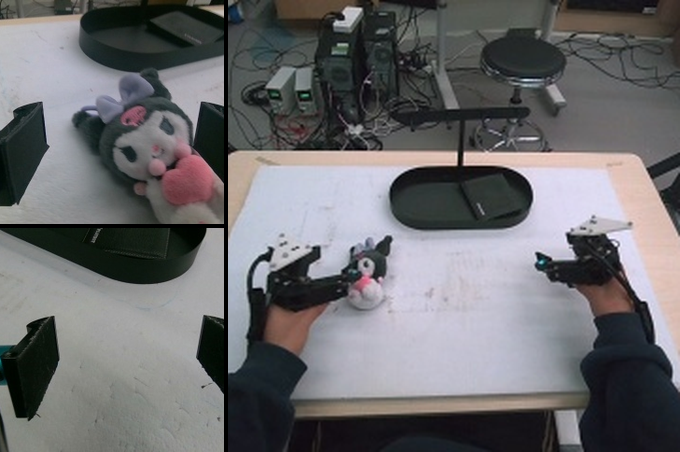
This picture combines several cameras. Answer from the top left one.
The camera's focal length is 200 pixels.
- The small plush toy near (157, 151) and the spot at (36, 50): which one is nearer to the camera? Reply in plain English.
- The small plush toy near (157, 151) is in front.
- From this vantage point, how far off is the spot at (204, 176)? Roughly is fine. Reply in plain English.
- The spot at (204, 176) sits about 0.12m away.
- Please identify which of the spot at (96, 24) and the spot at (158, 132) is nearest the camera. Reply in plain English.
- The spot at (158, 132) is in front.
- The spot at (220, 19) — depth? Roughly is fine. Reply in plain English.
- It's about 0.40m away.
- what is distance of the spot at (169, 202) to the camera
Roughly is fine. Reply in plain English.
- The camera is 0.12m from the spot at (169, 202).
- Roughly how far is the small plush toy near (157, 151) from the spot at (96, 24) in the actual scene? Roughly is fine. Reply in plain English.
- Just about 0.28m.
